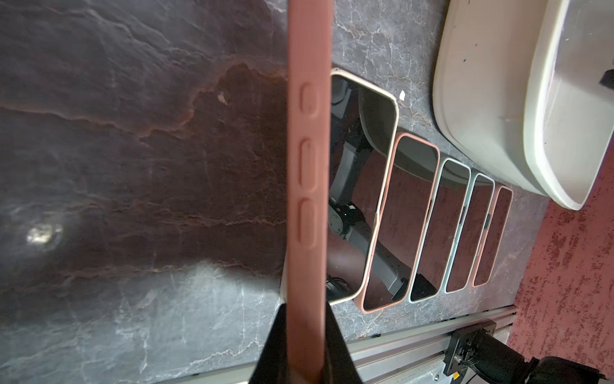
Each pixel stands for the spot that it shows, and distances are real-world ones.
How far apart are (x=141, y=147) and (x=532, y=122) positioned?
0.21m

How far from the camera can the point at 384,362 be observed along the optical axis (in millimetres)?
248

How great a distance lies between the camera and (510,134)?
144 millimetres

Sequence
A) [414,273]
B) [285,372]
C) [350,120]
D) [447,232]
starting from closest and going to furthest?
[285,372] → [350,120] → [414,273] → [447,232]

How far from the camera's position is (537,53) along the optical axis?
116 mm

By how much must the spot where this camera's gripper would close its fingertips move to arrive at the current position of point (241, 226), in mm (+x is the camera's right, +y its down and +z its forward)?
(-37, -31, 30)

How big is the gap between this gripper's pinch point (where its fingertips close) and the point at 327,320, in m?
0.02

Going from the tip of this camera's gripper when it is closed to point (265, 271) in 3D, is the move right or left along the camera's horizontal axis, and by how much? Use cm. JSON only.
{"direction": "left", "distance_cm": 2.6}

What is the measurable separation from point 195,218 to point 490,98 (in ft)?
0.65

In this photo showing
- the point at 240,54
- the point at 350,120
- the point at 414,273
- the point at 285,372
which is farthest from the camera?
the point at 414,273

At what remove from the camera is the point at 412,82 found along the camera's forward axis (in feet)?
0.59

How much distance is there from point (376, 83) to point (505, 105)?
8.1 cm

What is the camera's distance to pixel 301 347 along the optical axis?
0.192 feet

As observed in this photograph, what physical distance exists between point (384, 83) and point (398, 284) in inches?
6.84

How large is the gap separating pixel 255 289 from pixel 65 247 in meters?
0.09

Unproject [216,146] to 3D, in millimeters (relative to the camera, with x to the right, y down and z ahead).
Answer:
(-45, -21, 110)

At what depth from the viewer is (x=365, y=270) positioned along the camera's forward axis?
179 mm

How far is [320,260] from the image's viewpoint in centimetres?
5.5

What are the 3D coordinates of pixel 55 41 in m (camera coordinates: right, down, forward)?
(-0.089, -0.050, 0.076)

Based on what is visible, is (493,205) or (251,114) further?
(493,205)

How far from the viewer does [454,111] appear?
0.569 ft

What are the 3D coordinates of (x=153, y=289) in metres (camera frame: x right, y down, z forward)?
(-0.076, 0.046, 0.108)

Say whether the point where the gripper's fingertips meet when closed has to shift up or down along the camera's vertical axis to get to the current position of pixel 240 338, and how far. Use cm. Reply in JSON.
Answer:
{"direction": "down", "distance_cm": 4.0}

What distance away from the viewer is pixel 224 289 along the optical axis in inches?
5.03

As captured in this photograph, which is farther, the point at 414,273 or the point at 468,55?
the point at 414,273

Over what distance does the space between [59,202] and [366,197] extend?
0.17 m

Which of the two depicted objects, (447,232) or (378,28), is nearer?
(378,28)
